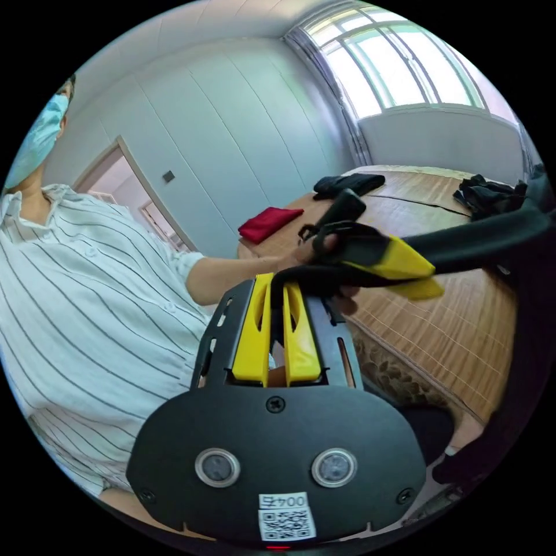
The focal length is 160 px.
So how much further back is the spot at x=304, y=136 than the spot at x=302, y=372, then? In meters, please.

1.941 m

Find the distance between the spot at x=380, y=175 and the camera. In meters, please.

1.023 m

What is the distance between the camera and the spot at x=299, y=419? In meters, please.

0.040 m

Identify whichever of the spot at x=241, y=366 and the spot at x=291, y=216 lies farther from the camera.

The spot at x=291, y=216

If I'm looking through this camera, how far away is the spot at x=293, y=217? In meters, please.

1.325 m

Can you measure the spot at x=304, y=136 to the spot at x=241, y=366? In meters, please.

3.131 m

